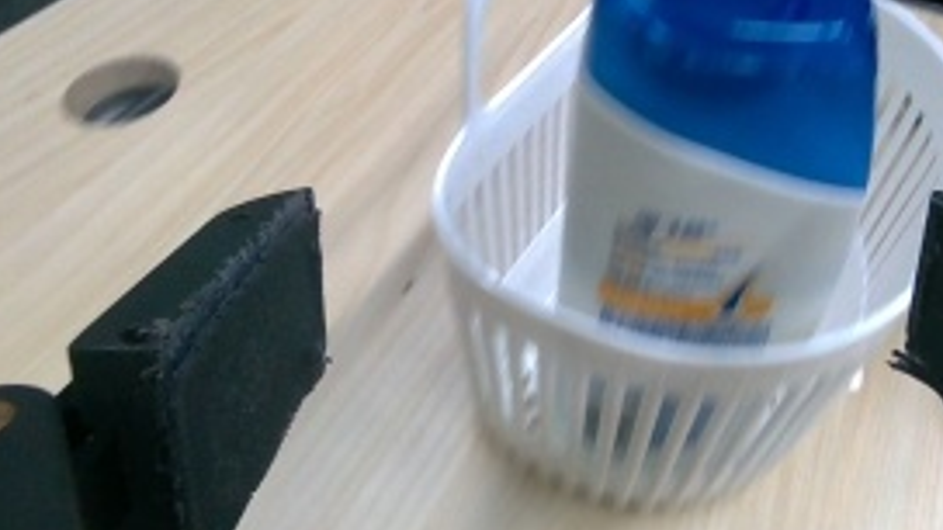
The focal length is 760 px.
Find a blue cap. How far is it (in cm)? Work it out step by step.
Pixel: (733, 43)
Opposite edges: (595, 16), (876, 63)
Size in the image = sqrt((876 - 595)^2 + (63 - 16)^2) = 285 px
Real size ≈ 4.5 cm
Distance = focal length * real size / size in the image = 760 * 4.5 / 285 = 12.0 cm
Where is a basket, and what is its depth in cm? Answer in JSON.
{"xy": [650, 420], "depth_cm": 17.1}
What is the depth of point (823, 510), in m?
0.225
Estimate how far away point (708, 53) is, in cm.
11.2
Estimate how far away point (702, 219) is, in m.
0.132
